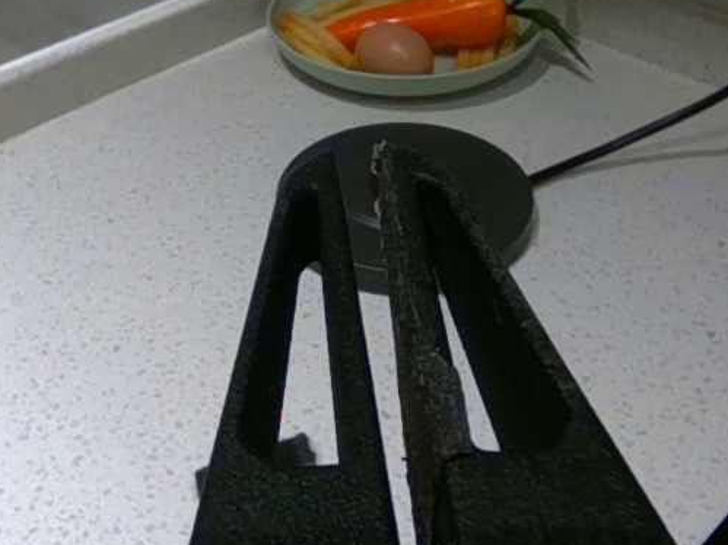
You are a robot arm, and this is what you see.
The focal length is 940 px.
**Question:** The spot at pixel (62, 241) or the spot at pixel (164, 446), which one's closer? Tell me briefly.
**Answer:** The spot at pixel (164, 446), I think.

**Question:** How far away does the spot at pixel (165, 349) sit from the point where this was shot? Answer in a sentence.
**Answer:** It's about 45.3 cm away.

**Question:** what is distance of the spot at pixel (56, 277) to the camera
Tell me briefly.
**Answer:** Depth: 49.2 cm.

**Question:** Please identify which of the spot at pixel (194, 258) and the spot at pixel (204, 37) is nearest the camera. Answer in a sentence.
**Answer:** It looks like the spot at pixel (194, 258) is nearer.

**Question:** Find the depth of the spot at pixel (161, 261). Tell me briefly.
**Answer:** 50.3 cm from the camera.

